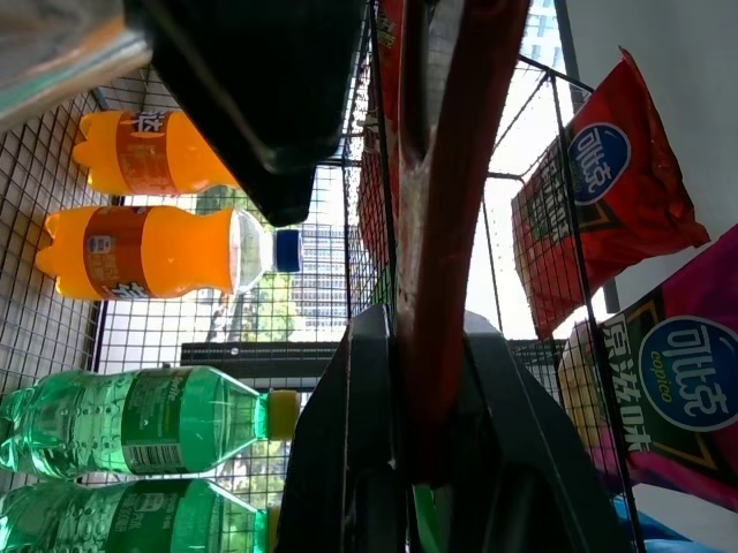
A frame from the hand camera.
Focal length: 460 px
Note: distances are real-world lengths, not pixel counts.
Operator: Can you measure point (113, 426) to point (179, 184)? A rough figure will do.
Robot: 7 in
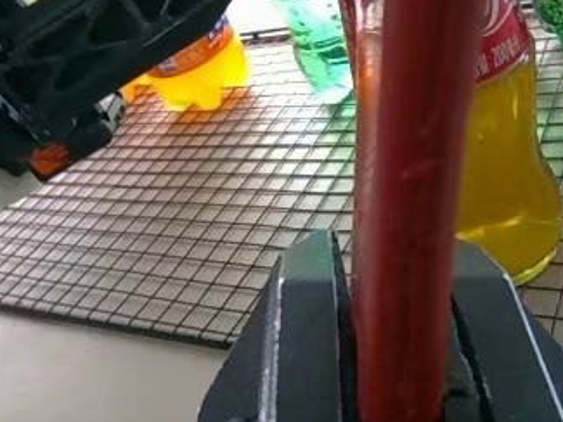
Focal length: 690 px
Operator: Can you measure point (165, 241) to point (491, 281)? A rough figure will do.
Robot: 10 in
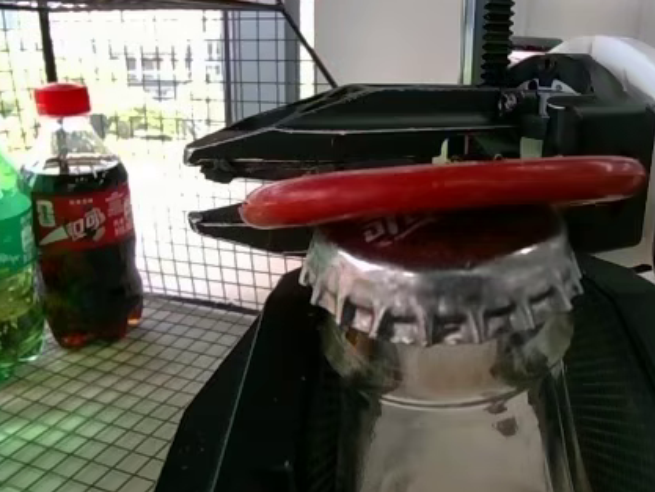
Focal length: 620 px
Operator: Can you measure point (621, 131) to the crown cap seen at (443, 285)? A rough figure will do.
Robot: 3 in
